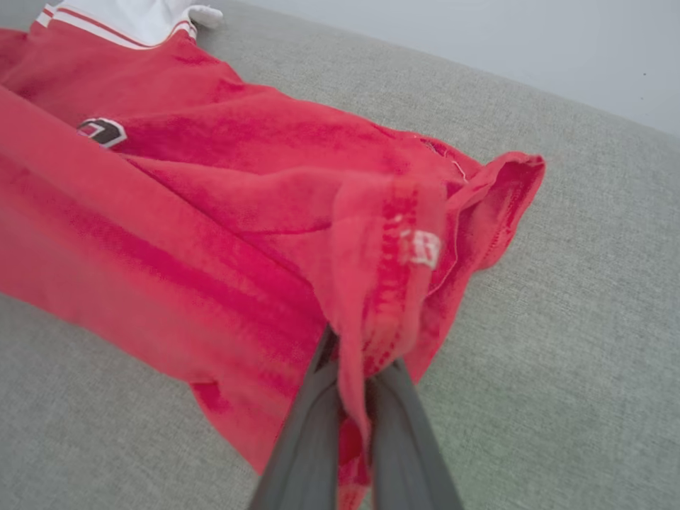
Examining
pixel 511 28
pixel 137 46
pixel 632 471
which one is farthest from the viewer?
pixel 511 28

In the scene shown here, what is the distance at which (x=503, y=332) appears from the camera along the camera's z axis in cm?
17.0

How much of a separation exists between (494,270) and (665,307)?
0.092 m

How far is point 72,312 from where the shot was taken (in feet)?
0.560

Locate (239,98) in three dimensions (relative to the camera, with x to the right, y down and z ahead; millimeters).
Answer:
(-60, -92, 208)

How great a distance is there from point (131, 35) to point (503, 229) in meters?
0.289

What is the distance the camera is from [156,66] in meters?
0.229

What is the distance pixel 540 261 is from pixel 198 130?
0.666 feet

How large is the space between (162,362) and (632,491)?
21.3cm

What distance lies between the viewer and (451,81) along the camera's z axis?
25.5 cm

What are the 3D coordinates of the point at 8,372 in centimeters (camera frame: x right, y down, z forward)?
(-16.7, 6.0, 17.5)

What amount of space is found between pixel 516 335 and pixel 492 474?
0.063 m

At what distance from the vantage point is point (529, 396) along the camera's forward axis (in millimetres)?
158

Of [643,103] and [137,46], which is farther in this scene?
[643,103]

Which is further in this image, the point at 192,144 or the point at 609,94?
the point at 609,94

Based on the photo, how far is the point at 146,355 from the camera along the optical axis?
0.163m

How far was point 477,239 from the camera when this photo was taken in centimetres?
17.4

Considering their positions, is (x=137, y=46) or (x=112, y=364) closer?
(x=112, y=364)

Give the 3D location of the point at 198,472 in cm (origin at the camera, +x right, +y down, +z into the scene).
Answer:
(-6.1, 9.4, 15.2)

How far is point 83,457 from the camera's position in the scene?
15.8 cm

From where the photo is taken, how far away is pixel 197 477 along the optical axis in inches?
5.97

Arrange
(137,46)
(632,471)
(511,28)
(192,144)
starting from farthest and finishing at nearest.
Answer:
(511,28) > (137,46) > (192,144) > (632,471)

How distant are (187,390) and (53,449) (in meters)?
0.068
